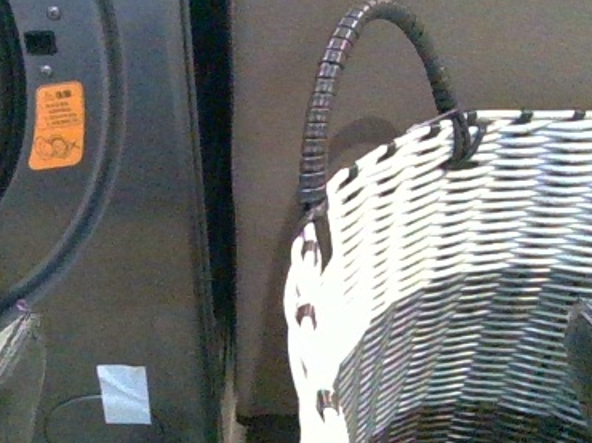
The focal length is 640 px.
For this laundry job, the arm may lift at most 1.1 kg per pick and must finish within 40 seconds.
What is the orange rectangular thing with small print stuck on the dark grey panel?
A warning label
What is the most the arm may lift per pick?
The arm may lift at most 1.1 kg per pick.
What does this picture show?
A white woven basket with a dark wrapped handle stands beside a dark grey appliance that has an orange label on it.
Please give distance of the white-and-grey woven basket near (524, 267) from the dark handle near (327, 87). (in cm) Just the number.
24.5
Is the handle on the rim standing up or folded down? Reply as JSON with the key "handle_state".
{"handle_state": "standing up"}
